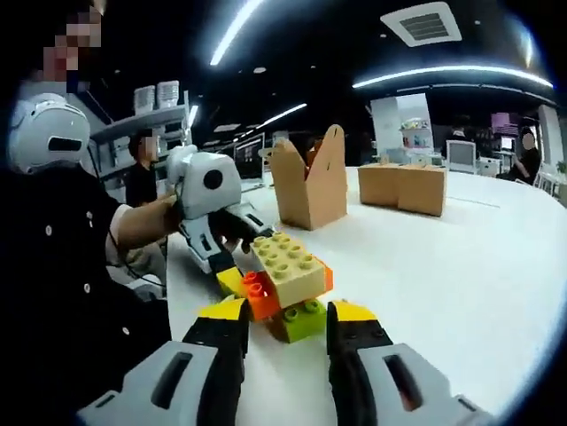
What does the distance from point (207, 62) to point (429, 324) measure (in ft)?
11.147

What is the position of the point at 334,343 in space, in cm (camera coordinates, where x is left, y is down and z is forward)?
(-2.2, 6.0, 6.9)

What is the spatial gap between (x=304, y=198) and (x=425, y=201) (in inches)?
8.88

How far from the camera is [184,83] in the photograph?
2414mm

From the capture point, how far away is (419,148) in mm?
2926

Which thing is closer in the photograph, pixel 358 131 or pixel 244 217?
pixel 244 217

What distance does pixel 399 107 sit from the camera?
3032mm

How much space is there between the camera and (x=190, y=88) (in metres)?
2.661

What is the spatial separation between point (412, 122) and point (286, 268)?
4238 millimetres

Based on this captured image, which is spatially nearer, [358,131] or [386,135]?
[386,135]

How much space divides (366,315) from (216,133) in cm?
632.7

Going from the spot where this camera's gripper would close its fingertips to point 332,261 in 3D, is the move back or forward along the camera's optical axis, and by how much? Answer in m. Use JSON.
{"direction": "forward", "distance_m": 0.083}

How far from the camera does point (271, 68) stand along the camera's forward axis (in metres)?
2.659

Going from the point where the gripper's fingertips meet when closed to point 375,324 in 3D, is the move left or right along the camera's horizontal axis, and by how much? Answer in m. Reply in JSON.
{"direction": "right", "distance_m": 0.031}

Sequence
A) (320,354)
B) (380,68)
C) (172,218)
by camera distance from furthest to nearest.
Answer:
(380,68), (172,218), (320,354)

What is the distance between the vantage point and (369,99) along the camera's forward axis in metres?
4.356

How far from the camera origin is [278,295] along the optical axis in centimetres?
10.0

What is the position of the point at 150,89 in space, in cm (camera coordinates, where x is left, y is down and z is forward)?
(180.3, -163.6, 152.4)

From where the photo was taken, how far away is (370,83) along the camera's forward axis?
3368mm

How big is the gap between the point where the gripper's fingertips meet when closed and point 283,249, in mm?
33

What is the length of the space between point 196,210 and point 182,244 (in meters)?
0.182

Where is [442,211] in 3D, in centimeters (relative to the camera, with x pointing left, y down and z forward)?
(-28.0, -0.4, 25.3)

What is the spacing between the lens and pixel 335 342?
0.069 m

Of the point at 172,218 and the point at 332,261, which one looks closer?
the point at 332,261

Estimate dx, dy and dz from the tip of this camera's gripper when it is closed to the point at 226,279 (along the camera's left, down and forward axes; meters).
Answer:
(0.065, 0.002, 0.023)

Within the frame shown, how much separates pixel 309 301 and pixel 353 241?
15.1cm

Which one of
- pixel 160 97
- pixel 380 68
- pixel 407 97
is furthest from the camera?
pixel 407 97
